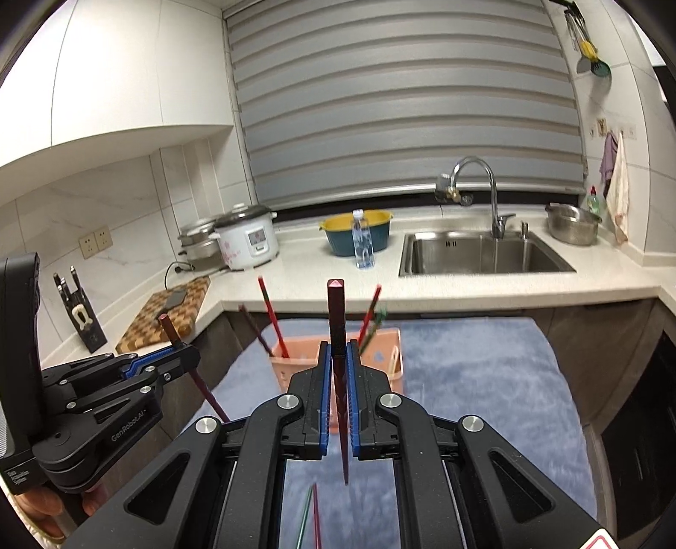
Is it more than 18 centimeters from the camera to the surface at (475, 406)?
Yep
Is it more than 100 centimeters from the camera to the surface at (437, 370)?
Nope
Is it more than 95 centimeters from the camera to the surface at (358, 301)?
Nope
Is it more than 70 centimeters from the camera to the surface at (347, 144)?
Yep
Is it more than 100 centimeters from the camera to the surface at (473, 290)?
Nope
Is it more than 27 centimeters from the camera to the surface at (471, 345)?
Yep
